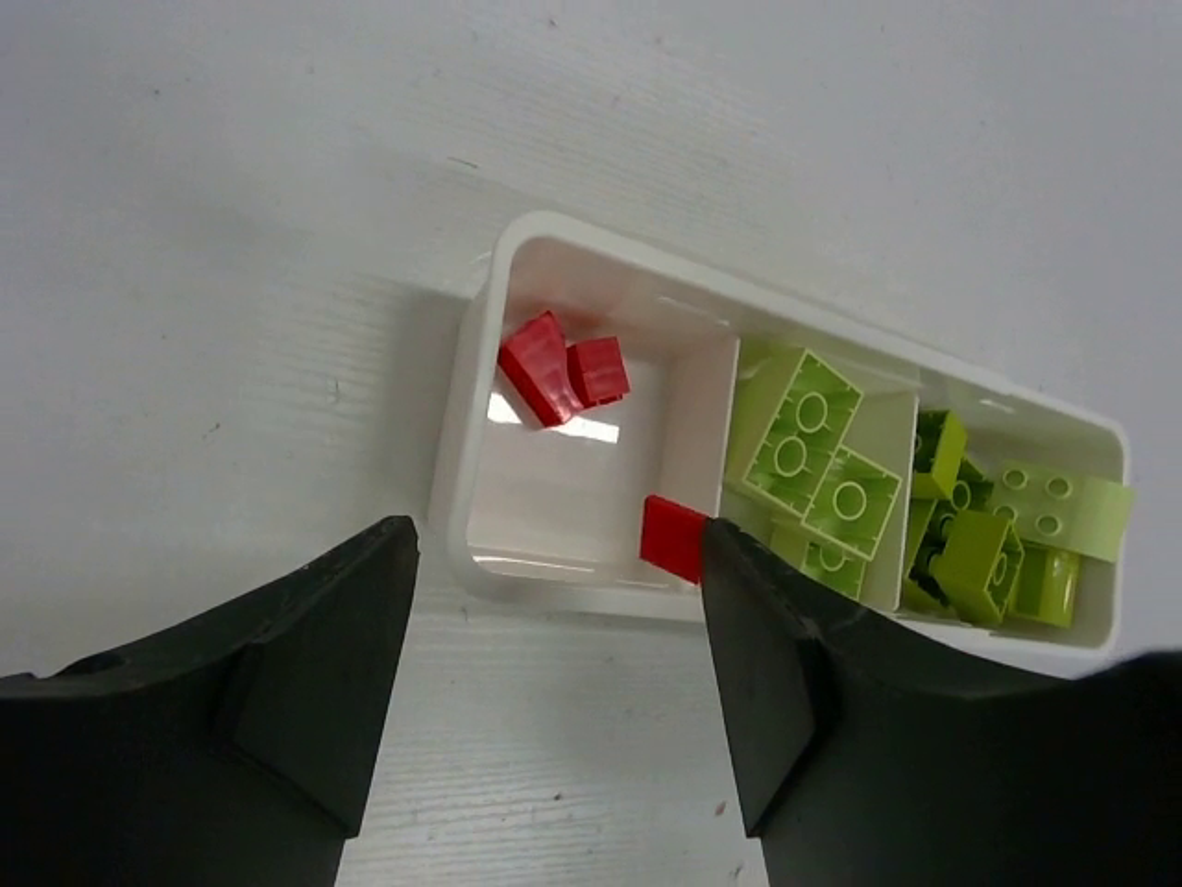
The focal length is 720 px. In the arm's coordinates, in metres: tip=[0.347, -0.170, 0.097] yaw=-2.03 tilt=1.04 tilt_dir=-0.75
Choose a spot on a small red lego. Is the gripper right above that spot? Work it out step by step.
Small red lego: pixel (671, 527)
Spot straight below the gripper: (449, 527)
Error right in the image: about 0.023 m
Error up in the image: about 0.000 m
Image right, in the arm's axes = (cos(yaw), sin(yaw)) = (cos(-2.03), sin(-2.03)) = (-0.443, -0.896)
Image up, in the arm's axes = (-sin(yaw), cos(yaw)) = (0.896, -0.443)
Move = error right * image right + error up * image up = 0.023 * (-0.443, -0.896) + 0.000 * (0.896, -0.443) = (-0.010, -0.021) m
Target = tip + move = (0.347, -0.170) + (-0.010, -0.021) = (0.337, -0.191) m
Distance to move = sqrt((-0.010)^2 + (-0.021)^2) = 0.023 m
Lined up (within 0.02 m)? 0.023 >= 0.02, so no
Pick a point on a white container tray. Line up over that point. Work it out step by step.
White container tray: pixel (536, 509)
Spot straight below the gripper: (449, 527)
Error right in the image: about 0.029 m
Error up in the image: about 0.005 m
Image right, in the arm's axes = (cos(yaw), sin(yaw)) = (cos(-2.03), sin(-2.03)) = (-0.443, -0.896)
Image up, in the arm's axes = (-sin(yaw), cos(yaw)) = (0.896, -0.443)
Move = error right * image right + error up * image up = 0.029 * (-0.443, -0.896) + 0.005 * (0.896, -0.443) = (-0.008, -0.028) m
Target = tip + move = (0.347, -0.170) + (-0.008, -0.028) = (0.339, -0.198) m
Distance to move = sqrt((-0.008)^2 + (-0.028)^2) = 0.029 m
Lined up before the move (within 0.02 m)? 0.029 >= 0.02, so no
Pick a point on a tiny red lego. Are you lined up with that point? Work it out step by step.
Tiny red lego: pixel (530, 355)
Spot straight below the gripper: (449, 527)
Error right in the image: about 0.019 m
Error up in the image: about 0.053 m
Image right, in the arm's axes = (cos(yaw), sin(yaw)) = (cos(-2.03), sin(-2.03)) = (-0.443, -0.896)
Image up, in the arm's axes = (-sin(yaw), cos(yaw)) = (0.896, -0.443)
Move = error right * image right + error up * image up = 0.019 * (-0.443, -0.896) + 0.053 * (0.896, -0.443) = (0.039, -0.041) m
Target = tip + move = (0.347, -0.170) + (0.039, -0.041) = (0.386, -0.211) m
Distance to move = sqrt(0.039^2 + (-0.041)^2) = 0.057 m
Lined up (within 0.02 m)? 0.057 >= 0.02, so no
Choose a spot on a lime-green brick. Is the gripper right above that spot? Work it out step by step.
Lime-green brick: pixel (795, 411)
Spot straight below the gripper: (449, 527)
Error right in the image: about 0.097 m
Error up in the image: about 0.037 m
Image right, in the arm's axes = (cos(yaw), sin(yaw)) = (cos(-2.03), sin(-2.03)) = (-0.443, -0.896)
Image up, in the arm's axes = (-sin(yaw), cos(yaw)) = (0.896, -0.443)
Move = error right * image right + error up * image up = 0.097 * (-0.443, -0.896) + 0.037 * (0.896, -0.443) = (-0.010, -0.103) m
Target = tip + move = (0.347, -0.170) + (-0.010, -0.103) = (0.337, -0.273) m
Distance to move = sqrt((-0.010)^2 + (-0.103)^2) = 0.103 m
Lined up (within 0.02 m)? 0.103 >= 0.02, so no
